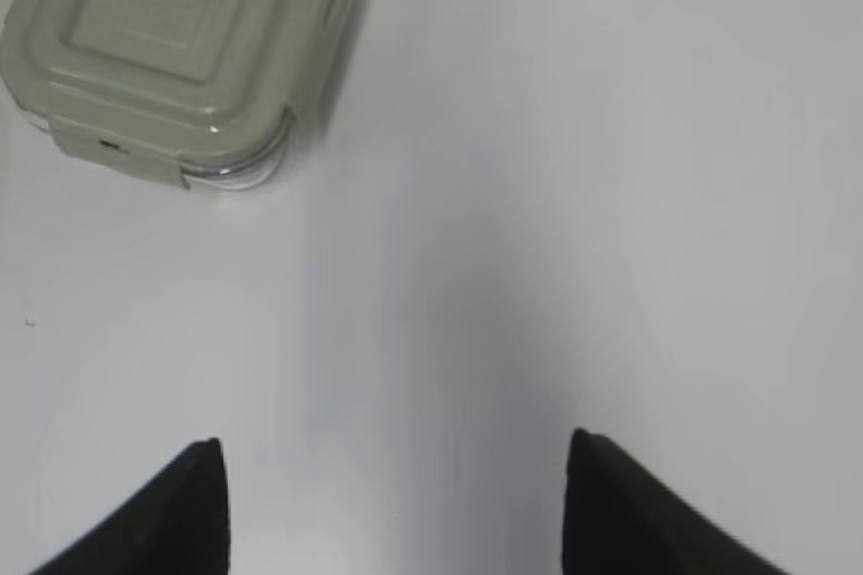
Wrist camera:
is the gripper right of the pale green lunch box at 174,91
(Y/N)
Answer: Y
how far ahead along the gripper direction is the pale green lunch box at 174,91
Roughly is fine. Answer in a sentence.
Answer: It's 17 centimeters.
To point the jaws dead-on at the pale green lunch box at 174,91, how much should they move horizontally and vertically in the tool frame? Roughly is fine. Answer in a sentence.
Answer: Move the gripper 7 centimeters left and 4 centimeters up.
